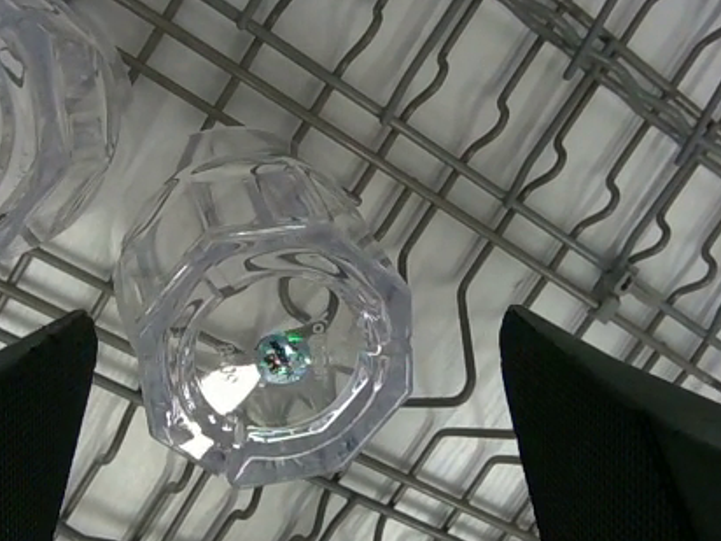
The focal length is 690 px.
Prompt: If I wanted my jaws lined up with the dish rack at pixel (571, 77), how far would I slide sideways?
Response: 9.7 cm to the right.

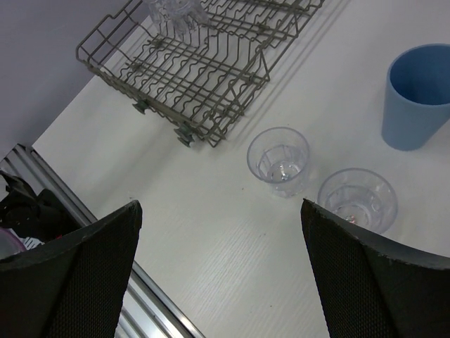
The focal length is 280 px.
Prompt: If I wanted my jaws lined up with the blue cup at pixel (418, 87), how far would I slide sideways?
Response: 25.9 cm to the right.

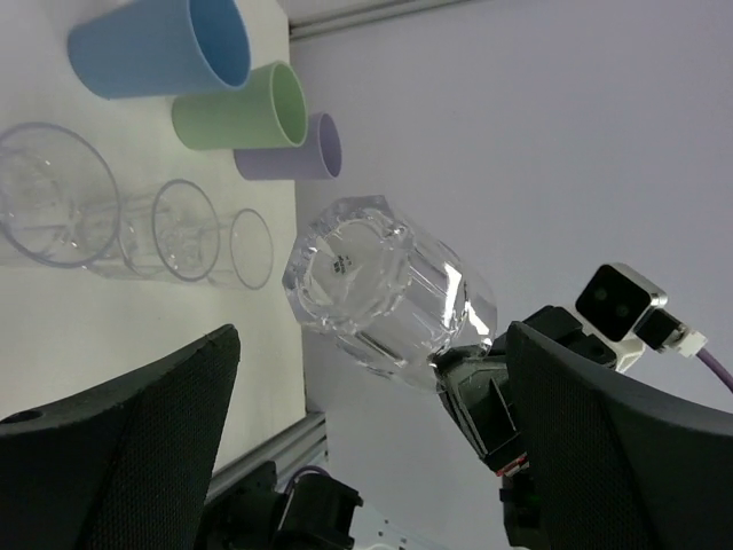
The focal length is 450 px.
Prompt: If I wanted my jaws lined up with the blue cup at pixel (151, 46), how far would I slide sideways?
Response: 16.5 cm to the left.

